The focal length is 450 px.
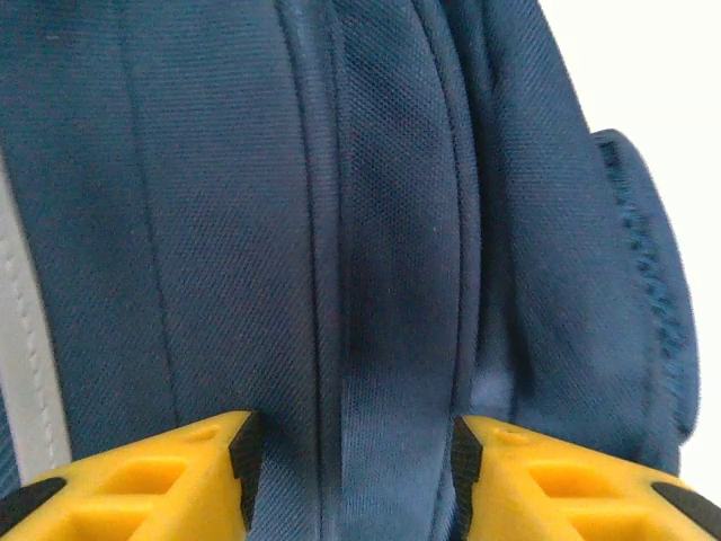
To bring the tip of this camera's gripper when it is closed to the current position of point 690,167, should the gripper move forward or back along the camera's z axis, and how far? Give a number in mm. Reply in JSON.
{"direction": "forward", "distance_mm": 65}

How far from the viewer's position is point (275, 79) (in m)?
0.082

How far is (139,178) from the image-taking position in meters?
0.089

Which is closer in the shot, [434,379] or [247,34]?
[247,34]

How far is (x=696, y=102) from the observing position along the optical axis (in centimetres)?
15.3

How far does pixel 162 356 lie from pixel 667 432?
10.7cm

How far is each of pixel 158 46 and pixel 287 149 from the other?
32 millimetres

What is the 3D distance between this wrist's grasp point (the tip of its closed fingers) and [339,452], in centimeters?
0.9

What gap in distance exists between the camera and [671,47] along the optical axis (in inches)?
5.85

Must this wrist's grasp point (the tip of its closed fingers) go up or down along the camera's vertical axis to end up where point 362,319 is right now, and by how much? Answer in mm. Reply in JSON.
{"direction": "up", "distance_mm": 24}

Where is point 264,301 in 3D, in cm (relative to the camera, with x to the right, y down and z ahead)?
(-1.8, 0.6, 9.0)

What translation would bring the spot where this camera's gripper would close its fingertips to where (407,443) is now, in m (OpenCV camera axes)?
(0.012, 0.006, 0.012)

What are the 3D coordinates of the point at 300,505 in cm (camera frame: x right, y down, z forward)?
(-1.2, 5.2, 9.9)

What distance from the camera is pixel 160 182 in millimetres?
88

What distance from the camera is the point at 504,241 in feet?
0.310

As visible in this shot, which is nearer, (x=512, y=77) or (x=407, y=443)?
(x=512, y=77)

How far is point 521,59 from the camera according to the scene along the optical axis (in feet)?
0.277

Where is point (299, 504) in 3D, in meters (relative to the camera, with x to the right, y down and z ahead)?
(-0.012, 0.051, 0.098)

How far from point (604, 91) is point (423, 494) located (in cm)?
14.4

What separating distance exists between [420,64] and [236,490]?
0.085m

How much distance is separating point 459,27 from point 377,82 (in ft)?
0.067

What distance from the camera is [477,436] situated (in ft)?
0.260

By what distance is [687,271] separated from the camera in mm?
169
